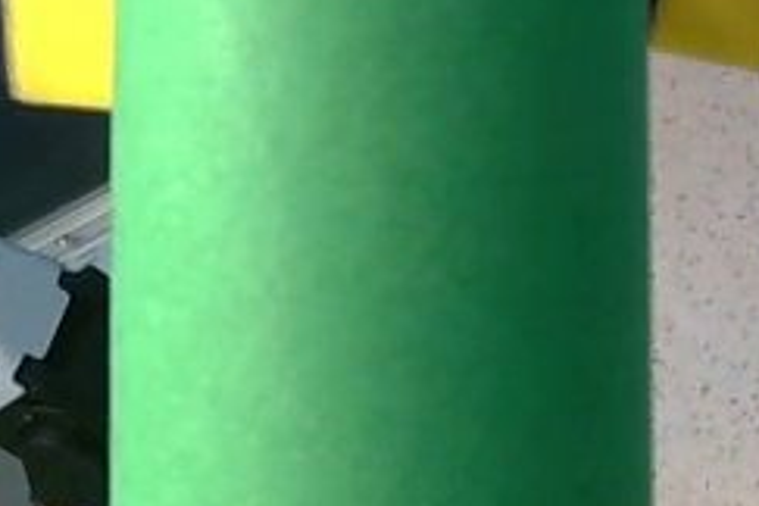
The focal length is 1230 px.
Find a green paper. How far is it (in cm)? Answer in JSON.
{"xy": [385, 432], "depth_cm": 5.2}
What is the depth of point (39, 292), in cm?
51.5
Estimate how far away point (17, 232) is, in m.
0.897
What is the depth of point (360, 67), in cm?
5.3
